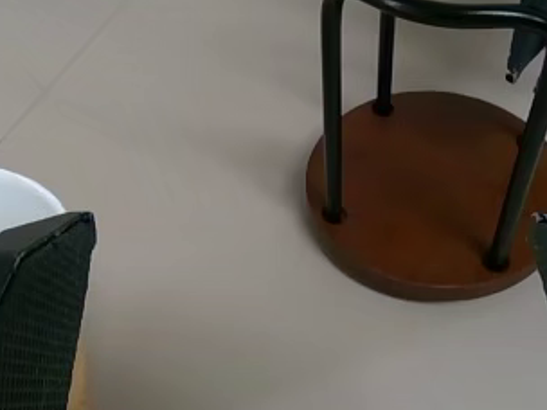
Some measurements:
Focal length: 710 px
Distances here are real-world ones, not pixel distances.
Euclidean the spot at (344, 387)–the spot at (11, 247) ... 0.19 m
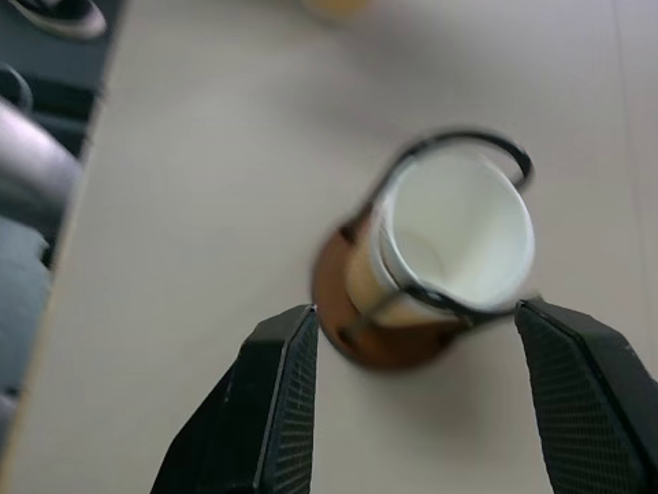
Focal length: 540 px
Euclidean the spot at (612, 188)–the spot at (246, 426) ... 0.42 m
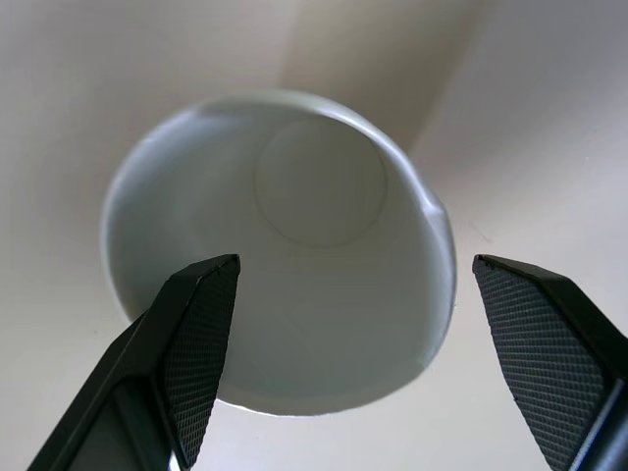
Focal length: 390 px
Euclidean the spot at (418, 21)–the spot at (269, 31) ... 0.06 m
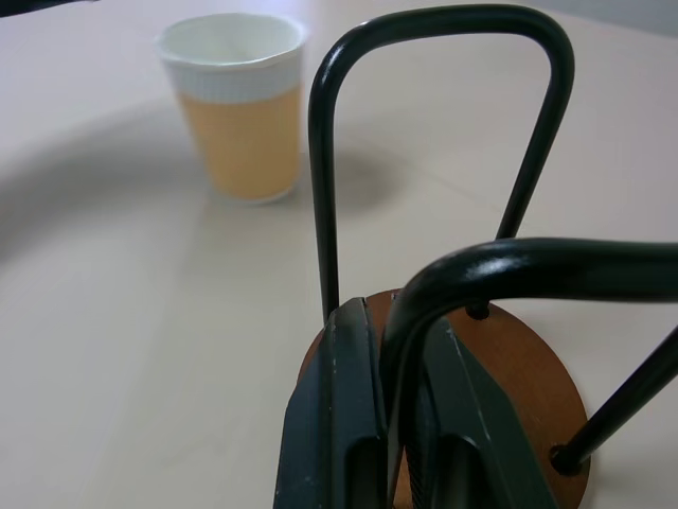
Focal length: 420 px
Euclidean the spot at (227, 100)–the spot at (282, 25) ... 0.07 m
